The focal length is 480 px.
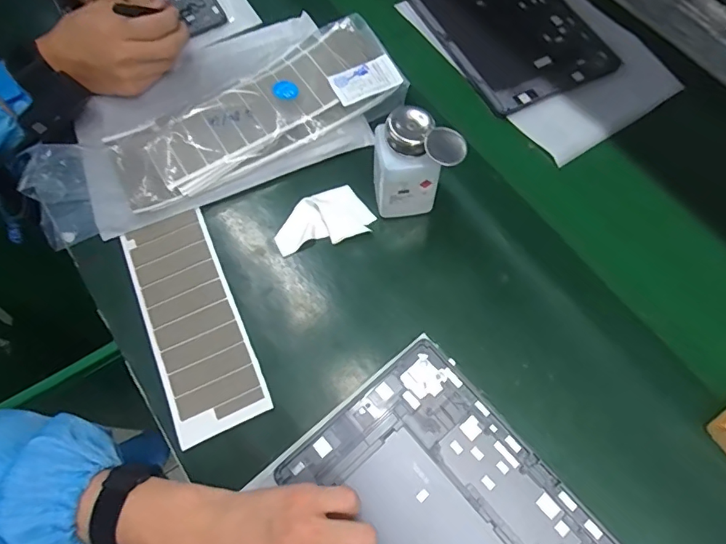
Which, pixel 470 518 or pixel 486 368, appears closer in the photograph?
pixel 470 518

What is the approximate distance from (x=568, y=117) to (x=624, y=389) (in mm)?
292

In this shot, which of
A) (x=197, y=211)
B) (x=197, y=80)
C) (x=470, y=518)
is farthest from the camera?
(x=197, y=80)

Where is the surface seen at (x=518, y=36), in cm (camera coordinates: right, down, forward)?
(18.5, -28.1, 57.7)

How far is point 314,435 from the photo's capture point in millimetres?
393

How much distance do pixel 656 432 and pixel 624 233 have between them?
0.18 meters

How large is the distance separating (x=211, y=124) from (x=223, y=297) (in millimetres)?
170

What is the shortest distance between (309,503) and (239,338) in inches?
6.37

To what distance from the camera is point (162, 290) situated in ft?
1.46

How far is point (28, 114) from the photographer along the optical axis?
0.48 m

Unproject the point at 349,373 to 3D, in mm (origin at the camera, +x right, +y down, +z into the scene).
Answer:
(-12, 86, 410)

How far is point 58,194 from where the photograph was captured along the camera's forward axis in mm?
452

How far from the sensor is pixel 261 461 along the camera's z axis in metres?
0.39

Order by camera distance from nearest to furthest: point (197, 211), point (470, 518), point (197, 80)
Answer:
point (470, 518) → point (197, 211) → point (197, 80)

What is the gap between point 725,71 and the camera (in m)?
0.54

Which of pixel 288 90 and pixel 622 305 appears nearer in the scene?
pixel 622 305

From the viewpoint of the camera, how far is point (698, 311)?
43.1 cm

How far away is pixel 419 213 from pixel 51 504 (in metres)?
0.37

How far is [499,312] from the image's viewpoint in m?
0.43

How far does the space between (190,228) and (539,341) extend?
13.39 inches

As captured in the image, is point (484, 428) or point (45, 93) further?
point (45, 93)

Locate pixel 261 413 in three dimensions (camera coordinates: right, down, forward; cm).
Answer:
(-8.5, 11.7, 40.2)

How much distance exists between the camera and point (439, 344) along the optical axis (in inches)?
16.49
